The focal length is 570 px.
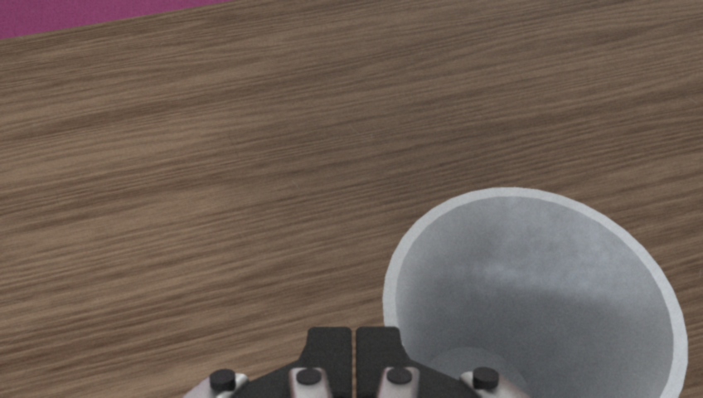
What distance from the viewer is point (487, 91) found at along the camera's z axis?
0.299 metres

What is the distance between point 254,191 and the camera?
263mm

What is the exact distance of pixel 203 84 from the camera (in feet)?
1.002

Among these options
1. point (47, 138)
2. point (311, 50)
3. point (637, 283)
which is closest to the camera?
point (637, 283)

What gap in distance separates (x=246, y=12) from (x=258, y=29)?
0.018 metres

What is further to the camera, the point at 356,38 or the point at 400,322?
the point at 356,38

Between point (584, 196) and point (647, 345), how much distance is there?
0.129m

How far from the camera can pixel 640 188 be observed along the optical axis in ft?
0.854

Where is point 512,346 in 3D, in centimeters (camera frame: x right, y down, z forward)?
(5.8, 5.3, 20.3)

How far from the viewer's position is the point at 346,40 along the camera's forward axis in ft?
1.065

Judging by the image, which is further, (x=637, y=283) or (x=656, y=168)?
(x=656, y=168)

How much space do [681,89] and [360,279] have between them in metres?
0.202

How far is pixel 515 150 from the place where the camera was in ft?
0.902

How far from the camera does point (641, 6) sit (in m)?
0.338

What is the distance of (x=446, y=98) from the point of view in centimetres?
29.6

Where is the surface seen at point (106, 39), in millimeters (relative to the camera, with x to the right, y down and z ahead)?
(-142, -93, 329)

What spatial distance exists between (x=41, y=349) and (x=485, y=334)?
17.0 centimetres
